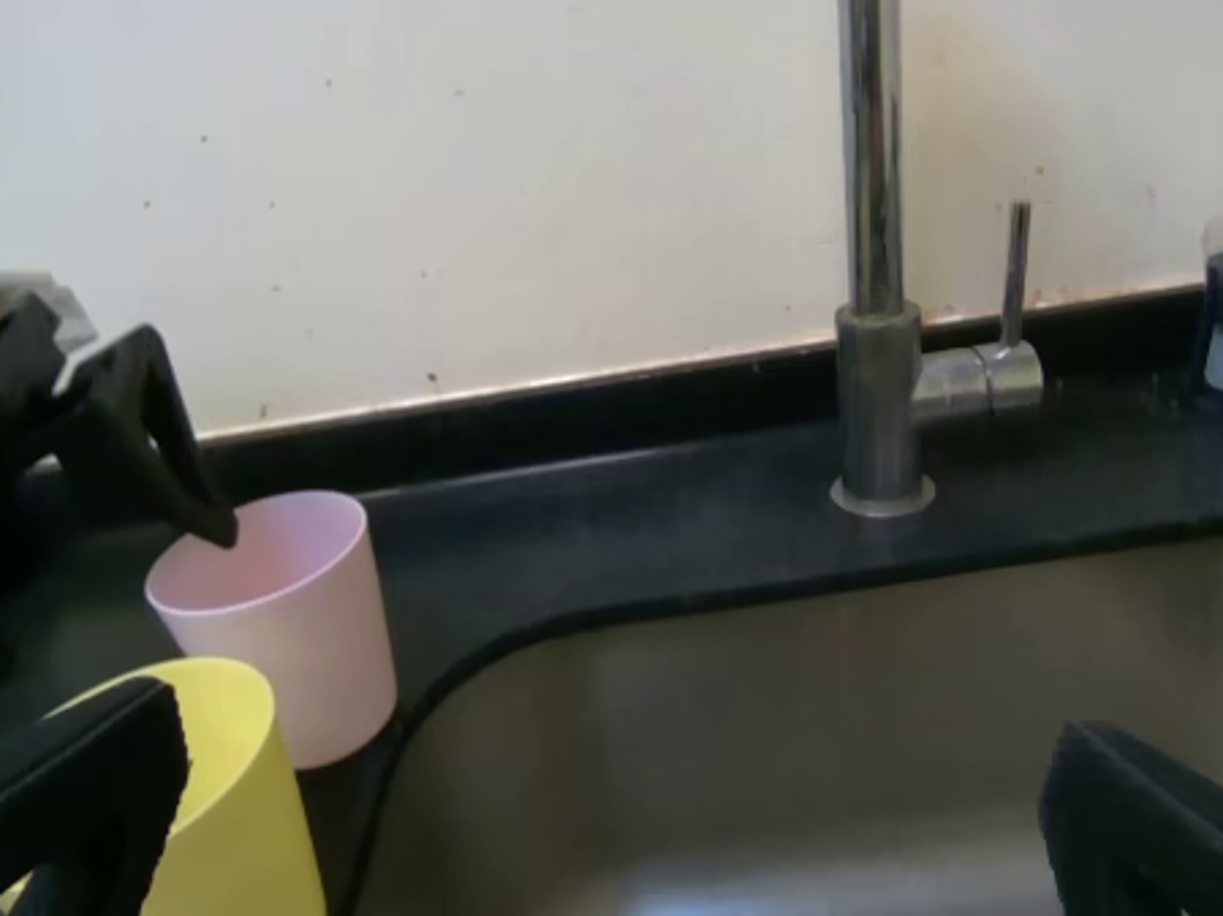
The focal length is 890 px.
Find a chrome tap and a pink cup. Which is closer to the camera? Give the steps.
Chrome tap: at (903, 390), depth ~ 39.3 cm
Pink cup: at (270, 602), depth ~ 29.3 cm
Comparison: 29.3 < 39.3
Closer to the camera: pink cup
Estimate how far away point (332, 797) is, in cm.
32.0
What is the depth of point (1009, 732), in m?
0.41
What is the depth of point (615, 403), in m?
0.49
